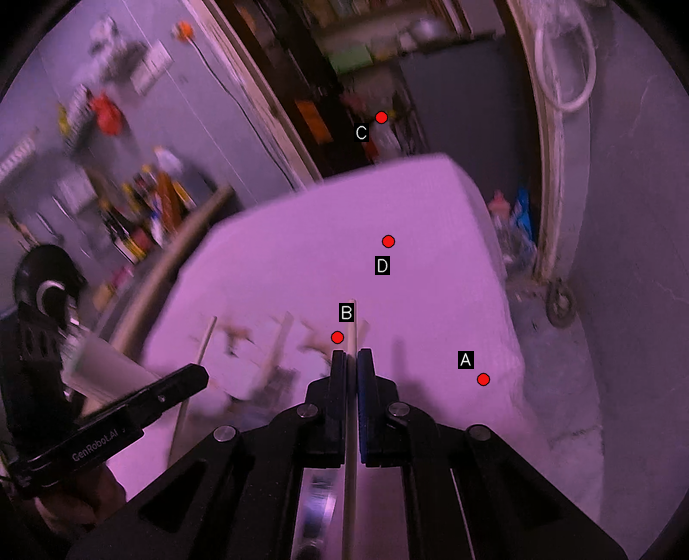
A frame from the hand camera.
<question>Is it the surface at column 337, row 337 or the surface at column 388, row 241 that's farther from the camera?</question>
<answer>surface at column 388, row 241</answer>
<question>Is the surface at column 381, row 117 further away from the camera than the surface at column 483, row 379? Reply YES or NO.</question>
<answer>YES</answer>
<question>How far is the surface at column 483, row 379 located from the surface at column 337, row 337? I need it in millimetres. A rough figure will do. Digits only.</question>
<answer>113</answer>
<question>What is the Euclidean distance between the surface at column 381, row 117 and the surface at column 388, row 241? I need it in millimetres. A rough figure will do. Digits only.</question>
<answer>1606</answer>
